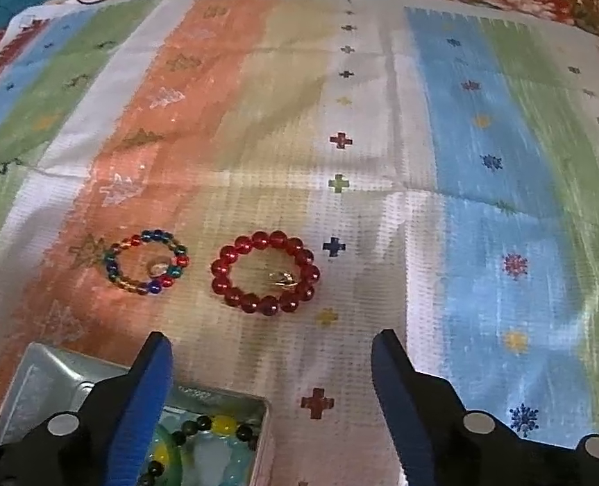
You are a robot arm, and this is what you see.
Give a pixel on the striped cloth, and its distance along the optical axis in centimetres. (522,173), 35.3 cm
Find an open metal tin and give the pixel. (37,389)
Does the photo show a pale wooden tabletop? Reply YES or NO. NO.
